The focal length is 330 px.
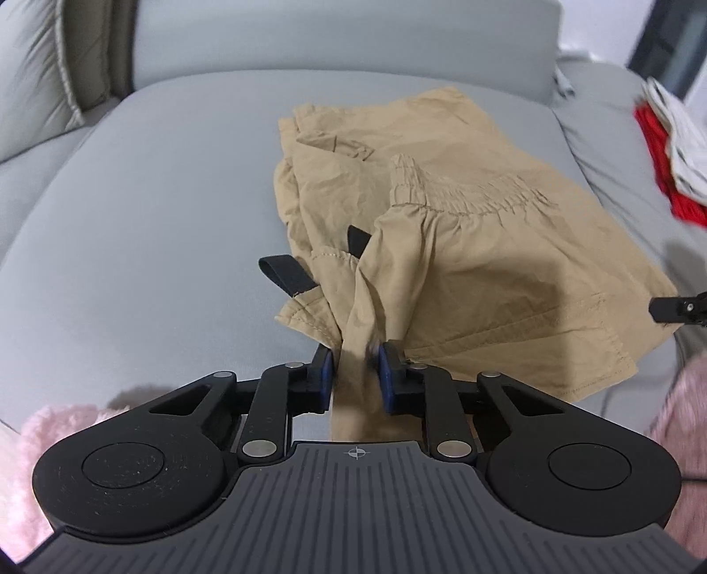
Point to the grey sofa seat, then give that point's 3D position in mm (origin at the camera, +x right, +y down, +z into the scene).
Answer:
(155, 199), at (-235, -98, 319)

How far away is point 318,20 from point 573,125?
0.49 metres

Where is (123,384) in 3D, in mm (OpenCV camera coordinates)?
(-191, 82, 208)

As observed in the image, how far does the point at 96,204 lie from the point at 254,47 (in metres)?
0.37

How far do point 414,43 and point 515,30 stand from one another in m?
0.20

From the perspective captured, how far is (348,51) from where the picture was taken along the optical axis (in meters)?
0.46

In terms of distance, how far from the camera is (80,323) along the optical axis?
23.0 cm

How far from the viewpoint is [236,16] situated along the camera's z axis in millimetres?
402

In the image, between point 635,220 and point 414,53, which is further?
point 414,53

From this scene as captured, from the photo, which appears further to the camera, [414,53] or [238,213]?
[414,53]

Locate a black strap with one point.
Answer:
(285,274)

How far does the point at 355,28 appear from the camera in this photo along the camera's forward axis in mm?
430

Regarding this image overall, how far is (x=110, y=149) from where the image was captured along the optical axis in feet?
1.19

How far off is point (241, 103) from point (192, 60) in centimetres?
19.0

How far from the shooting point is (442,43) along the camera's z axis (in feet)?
1.46

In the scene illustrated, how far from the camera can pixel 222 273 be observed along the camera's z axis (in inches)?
10.80

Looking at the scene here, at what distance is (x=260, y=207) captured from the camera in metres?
0.32

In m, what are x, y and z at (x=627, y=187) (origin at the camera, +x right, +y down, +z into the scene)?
(0.419, -0.150, 0.367)

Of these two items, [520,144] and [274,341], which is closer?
[274,341]
